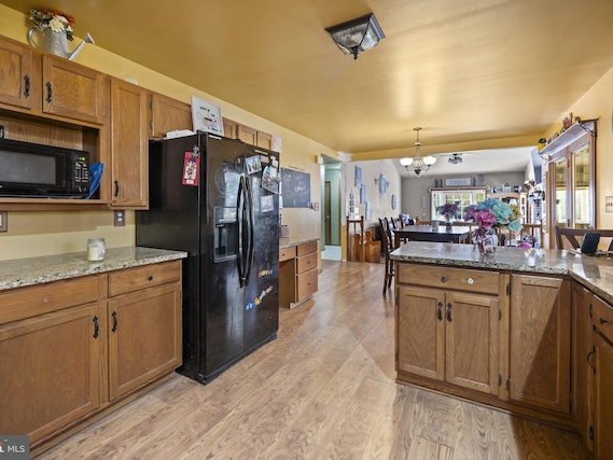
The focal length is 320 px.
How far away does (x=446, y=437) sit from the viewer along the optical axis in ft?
5.57

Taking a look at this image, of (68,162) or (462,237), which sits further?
(462,237)

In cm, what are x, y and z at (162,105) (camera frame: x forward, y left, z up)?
(245, 114, 98)

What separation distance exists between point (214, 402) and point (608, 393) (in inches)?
77.8

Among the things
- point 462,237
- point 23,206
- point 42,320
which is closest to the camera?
point 42,320

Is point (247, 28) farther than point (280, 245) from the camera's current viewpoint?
No

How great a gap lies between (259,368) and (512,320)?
174 cm

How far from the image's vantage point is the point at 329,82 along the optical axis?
3.04m

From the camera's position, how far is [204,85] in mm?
3073

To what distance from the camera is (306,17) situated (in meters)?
2.02

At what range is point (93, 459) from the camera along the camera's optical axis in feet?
4.97

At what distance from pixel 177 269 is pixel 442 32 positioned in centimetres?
247

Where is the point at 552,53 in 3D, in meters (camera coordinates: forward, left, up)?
(2.52, -1.92, 1.39)

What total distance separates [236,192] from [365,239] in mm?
5434

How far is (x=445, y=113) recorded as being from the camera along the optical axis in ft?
13.2

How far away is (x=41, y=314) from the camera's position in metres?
1.49

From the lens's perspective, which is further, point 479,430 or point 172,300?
point 172,300

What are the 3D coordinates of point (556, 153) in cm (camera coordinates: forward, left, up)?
(422, -328, 101)

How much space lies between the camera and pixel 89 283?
5.53 ft

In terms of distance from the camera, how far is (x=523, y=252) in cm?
223

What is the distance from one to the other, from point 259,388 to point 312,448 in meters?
0.65

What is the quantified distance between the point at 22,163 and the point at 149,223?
0.88 m

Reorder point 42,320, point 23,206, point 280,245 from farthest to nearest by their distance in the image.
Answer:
point 280,245, point 23,206, point 42,320
